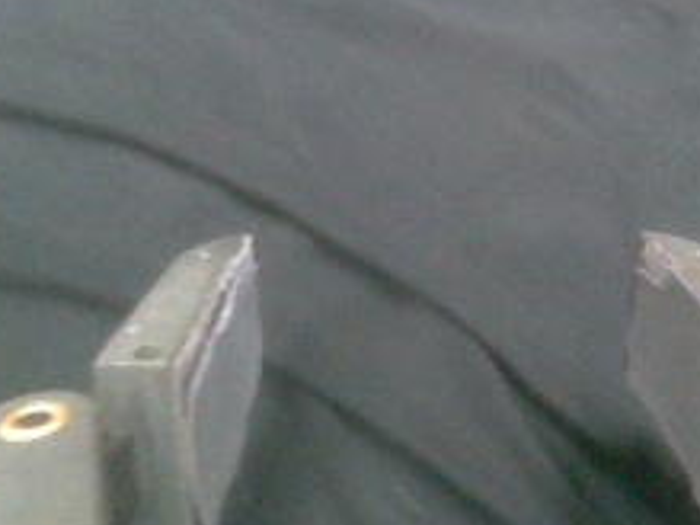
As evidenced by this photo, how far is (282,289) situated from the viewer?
0.20 m

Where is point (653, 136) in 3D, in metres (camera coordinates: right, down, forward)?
(0.105, -0.043, 0.233)

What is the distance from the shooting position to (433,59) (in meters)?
0.24

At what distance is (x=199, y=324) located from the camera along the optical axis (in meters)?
0.08

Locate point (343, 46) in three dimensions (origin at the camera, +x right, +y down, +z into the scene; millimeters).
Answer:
(-2, -73, 233)

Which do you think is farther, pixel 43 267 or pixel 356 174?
pixel 356 174

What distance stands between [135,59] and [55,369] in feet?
0.32

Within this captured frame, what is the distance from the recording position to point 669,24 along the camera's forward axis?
25.0 cm

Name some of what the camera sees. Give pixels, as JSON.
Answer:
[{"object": "cloth", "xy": [340, 100]}]

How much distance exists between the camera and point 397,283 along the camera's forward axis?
19.9 centimetres

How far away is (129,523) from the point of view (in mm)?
75

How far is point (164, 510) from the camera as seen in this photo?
2.93 inches

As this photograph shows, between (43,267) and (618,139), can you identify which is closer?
(43,267)

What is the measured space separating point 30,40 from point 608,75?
192 mm

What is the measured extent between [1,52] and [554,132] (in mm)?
173

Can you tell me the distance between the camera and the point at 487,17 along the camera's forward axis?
25.2 cm

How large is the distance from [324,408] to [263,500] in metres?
0.03

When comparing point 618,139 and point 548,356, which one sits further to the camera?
point 618,139
